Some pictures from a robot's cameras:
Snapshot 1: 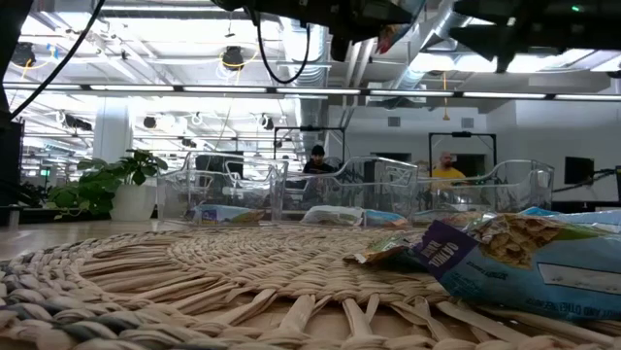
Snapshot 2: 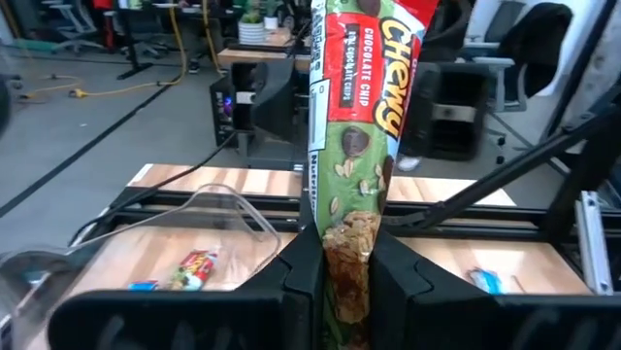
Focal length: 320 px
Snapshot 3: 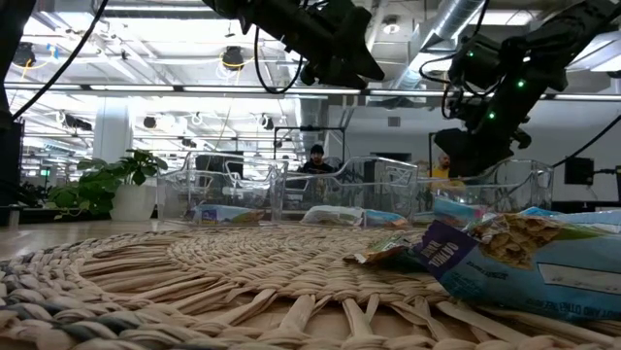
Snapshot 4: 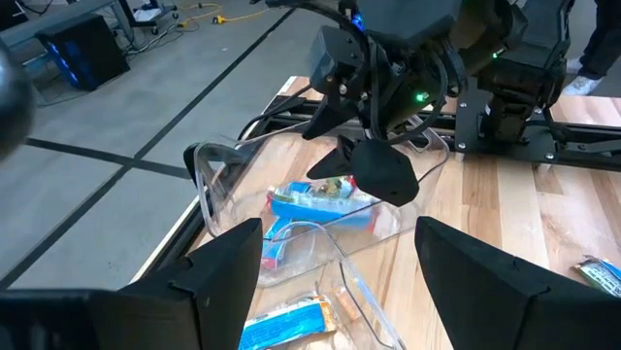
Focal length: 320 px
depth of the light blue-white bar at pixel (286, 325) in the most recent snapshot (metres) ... 0.29
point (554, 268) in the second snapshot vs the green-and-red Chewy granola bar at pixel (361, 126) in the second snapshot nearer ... green-and-red Chewy granola bar at pixel (361, 126) in the second snapshot
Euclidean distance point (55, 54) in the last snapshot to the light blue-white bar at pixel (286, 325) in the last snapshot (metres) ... 3.17
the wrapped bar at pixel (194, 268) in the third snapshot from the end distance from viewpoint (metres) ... 0.42
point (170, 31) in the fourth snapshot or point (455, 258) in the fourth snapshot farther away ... point (170, 31) in the fourth snapshot
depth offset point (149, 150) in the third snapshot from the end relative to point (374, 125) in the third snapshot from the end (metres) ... 2.28
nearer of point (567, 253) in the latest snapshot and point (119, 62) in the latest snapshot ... point (567, 253) in the latest snapshot
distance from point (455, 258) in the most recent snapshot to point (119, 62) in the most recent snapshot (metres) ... 3.45
